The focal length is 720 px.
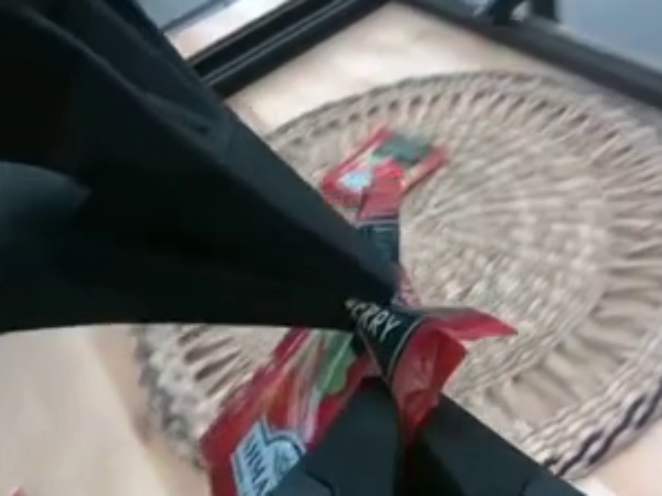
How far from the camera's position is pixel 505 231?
0.438 metres

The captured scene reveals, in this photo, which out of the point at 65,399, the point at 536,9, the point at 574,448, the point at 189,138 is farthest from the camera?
the point at 536,9

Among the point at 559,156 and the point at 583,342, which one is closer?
the point at 583,342

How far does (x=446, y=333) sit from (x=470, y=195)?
1.250 feet

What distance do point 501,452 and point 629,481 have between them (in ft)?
0.909

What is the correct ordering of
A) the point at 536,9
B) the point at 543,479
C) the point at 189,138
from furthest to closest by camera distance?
the point at 536,9 > the point at 189,138 > the point at 543,479

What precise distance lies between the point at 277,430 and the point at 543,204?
1.175 ft

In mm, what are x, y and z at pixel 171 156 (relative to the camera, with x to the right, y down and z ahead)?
(-22, -13, 102)

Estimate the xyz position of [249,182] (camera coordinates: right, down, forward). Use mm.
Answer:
(-12, -9, 106)

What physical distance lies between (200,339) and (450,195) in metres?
0.185

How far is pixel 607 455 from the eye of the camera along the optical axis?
0.326 m

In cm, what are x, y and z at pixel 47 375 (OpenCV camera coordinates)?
(-18.4, 8.3, 46.0)

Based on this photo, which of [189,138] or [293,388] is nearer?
[189,138]

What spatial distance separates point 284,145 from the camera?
0.568 m

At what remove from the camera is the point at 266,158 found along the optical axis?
0.113 meters

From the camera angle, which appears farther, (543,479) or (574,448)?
(574,448)

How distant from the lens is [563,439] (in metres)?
0.335

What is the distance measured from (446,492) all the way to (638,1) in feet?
8.247

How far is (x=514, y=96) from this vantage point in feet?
1.752

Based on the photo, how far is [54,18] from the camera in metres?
0.102

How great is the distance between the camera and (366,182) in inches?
19.65

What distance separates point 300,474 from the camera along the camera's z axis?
2.86 inches

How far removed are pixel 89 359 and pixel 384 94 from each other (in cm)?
30.4
